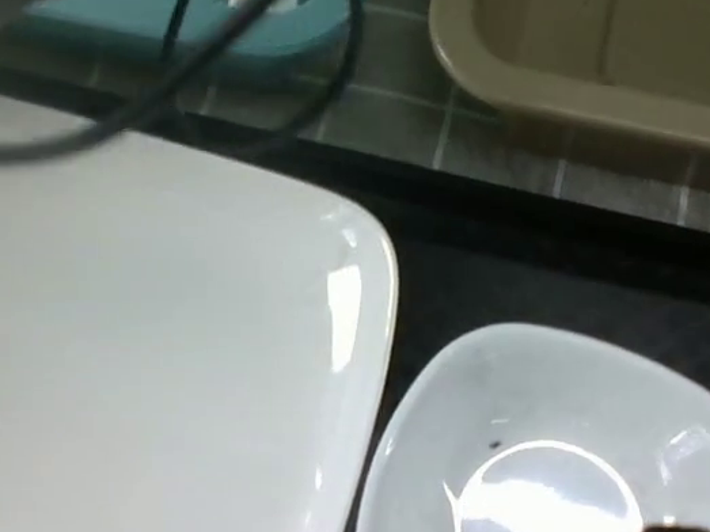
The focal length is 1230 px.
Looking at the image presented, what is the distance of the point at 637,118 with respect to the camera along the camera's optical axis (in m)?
0.398

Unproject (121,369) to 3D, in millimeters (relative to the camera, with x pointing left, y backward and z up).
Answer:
(86, -454, -39)

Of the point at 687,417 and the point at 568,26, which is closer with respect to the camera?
the point at 687,417

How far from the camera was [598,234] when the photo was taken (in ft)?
1.551

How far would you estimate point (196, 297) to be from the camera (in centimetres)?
46.2

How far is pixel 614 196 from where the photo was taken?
19.16 inches

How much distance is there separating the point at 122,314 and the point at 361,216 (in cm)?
9.7

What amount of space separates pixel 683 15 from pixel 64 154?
260 mm

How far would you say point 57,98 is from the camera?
1.618 feet

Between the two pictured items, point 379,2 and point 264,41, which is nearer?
point 264,41

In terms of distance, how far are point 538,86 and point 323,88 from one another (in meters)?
0.127

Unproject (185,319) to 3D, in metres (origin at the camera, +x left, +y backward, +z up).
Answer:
(0.064, -0.459, -0.020)

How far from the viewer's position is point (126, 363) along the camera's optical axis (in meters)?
0.455

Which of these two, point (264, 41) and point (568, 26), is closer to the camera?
point (264, 41)

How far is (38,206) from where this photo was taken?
47.6 cm

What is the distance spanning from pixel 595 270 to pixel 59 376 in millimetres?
206

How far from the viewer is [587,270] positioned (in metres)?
0.472

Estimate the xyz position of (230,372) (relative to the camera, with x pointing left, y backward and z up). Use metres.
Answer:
(0.046, -0.451, -0.039)

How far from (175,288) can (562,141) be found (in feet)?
0.514

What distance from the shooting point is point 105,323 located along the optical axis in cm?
46.0

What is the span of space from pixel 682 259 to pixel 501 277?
68 mm
